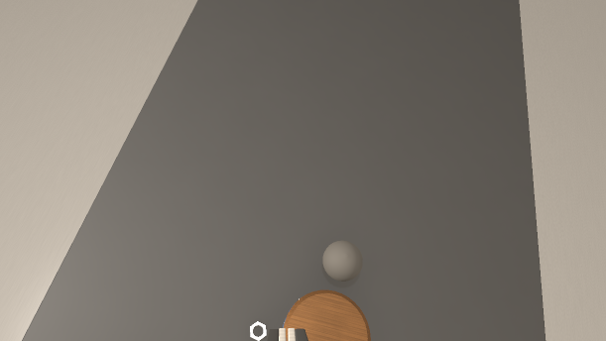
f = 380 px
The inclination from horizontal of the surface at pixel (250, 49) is 0 deg.
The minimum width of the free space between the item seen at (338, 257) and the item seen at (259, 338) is 0.082 m.
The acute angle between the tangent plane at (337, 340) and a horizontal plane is 0 deg.
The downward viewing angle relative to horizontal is 62 deg.
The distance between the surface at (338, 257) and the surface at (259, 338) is 0.113 m.
